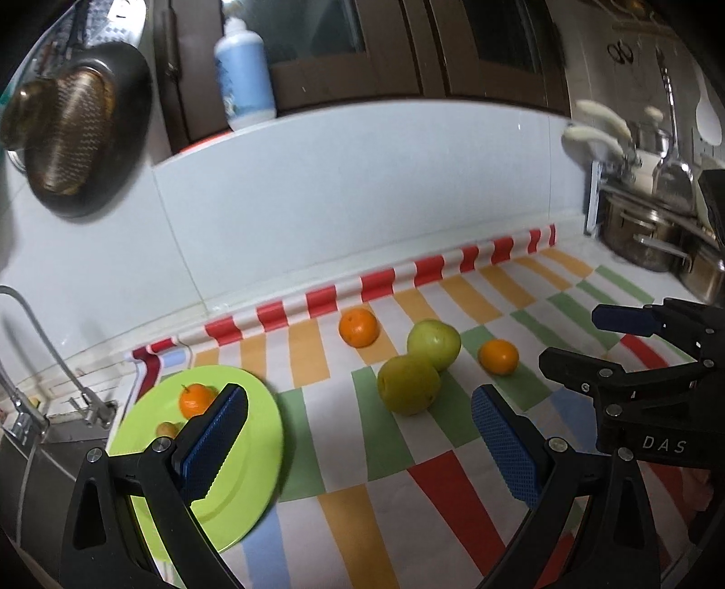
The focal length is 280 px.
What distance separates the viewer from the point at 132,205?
0.766 feet

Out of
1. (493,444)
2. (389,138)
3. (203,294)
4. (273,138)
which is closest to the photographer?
(493,444)

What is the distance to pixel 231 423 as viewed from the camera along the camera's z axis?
9.1cm

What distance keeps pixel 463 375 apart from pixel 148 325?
0.406m

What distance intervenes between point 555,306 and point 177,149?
53.5 centimetres

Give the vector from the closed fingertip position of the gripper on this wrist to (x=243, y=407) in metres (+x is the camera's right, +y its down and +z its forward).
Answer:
(-0.047, 0.006, -0.028)

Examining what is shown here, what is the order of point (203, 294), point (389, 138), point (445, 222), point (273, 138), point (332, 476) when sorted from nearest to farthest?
1. point (332, 476)
2. point (273, 138)
3. point (389, 138)
4. point (203, 294)
5. point (445, 222)

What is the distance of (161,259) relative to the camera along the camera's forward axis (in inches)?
11.06

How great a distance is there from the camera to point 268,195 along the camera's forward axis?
0.286 metres

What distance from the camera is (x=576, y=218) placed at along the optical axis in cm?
41.7

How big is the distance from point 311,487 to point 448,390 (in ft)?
0.467

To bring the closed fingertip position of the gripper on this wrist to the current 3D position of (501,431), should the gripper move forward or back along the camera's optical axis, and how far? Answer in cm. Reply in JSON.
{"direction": "back", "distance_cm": 5.2}

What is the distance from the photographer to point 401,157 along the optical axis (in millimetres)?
303

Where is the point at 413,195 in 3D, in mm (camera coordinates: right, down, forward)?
(70, -145, 334)

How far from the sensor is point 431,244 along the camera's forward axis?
1.220 feet

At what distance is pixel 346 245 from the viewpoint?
346 mm

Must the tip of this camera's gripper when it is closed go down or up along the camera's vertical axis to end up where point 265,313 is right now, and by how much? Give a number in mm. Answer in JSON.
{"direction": "up", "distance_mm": 28}

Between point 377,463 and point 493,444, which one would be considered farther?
point 377,463

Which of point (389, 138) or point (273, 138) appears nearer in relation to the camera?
point (273, 138)

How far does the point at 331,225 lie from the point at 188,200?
0.579 feet

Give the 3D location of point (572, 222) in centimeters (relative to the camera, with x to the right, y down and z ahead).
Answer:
(42.7, -17.1, 41.5)

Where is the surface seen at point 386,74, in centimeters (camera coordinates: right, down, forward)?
(3.9, -33.3, 29.1)

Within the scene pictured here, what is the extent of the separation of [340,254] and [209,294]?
0.181 meters

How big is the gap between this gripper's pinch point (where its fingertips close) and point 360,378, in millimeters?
137

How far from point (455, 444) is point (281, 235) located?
0.935 feet

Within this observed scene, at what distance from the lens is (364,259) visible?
0.359 m

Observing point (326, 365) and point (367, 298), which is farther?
point (367, 298)
